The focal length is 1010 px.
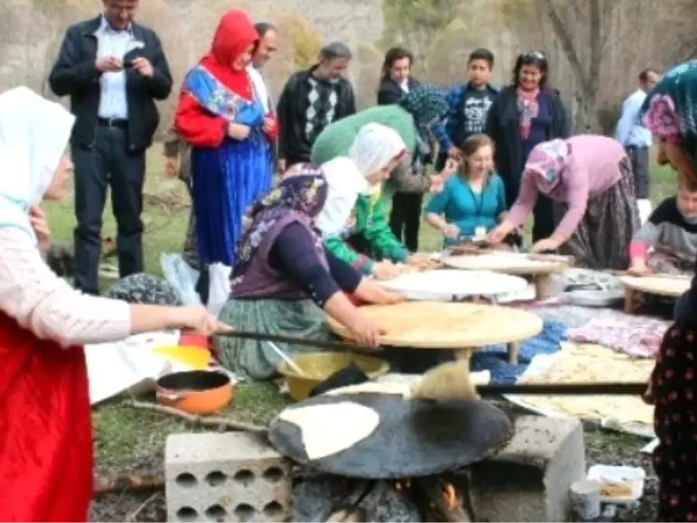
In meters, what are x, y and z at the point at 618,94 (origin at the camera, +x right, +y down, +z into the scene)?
(3.82, -2.37, 14.32)

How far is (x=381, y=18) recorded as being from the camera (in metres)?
14.8

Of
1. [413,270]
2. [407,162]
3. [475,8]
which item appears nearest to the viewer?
[413,270]

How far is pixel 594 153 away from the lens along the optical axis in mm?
6137

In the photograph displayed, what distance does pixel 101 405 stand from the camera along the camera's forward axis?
4154 mm

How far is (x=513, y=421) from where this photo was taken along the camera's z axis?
303cm

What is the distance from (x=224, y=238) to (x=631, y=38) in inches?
399

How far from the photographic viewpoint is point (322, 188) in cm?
404

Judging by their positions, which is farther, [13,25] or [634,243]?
[13,25]

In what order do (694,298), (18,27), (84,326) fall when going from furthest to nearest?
(18,27)
(84,326)
(694,298)

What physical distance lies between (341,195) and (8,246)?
2238 millimetres

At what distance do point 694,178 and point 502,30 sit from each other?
1294 centimetres

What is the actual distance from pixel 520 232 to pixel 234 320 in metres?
3.00

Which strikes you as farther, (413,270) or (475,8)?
(475,8)

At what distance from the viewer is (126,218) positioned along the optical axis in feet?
19.2

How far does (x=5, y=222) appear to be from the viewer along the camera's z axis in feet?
8.26

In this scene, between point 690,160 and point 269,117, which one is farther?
point 269,117

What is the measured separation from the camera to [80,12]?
510 inches

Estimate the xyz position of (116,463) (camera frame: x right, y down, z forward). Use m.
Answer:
(-0.81, 0.71, 3.56)

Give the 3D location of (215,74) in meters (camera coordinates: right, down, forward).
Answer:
(-0.75, -1.06, 5.75)

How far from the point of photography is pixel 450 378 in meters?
2.91

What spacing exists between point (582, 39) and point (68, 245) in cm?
918

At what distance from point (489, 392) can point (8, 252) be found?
1.39 m
